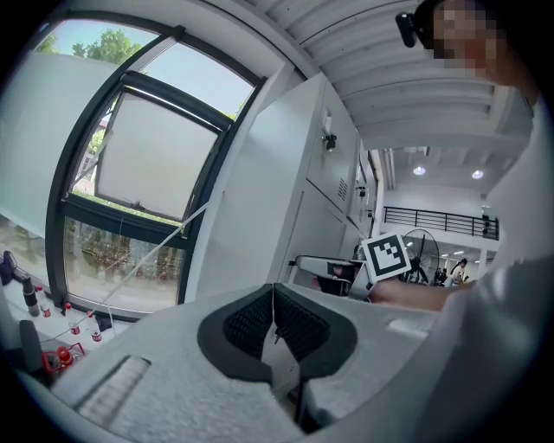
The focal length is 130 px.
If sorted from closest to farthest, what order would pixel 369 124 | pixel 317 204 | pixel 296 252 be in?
pixel 296 252 → pixel 317 204 → pixel 369 124

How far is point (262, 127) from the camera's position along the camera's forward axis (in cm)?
47.9

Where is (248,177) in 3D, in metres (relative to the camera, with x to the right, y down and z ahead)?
(-0.090, -0.141, 0.419)

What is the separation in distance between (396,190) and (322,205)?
6.764 meters

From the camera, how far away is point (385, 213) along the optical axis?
4.757m

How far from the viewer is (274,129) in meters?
0.391

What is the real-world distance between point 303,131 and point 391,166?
5.832 metres

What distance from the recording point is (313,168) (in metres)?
0.292

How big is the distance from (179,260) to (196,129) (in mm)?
905

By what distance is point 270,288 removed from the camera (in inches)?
3.79

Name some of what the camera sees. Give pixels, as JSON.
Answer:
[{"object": "window", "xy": [138, 164]}]

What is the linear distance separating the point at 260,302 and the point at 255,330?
0.022 metres

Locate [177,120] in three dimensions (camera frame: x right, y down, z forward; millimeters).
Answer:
(-660, -673, 629)

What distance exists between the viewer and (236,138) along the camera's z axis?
0.753 metres

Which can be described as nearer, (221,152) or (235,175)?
(235,175)

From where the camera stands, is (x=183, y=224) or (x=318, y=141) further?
(x=183, y=224)

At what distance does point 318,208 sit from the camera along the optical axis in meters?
0.322

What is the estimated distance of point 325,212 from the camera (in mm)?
347
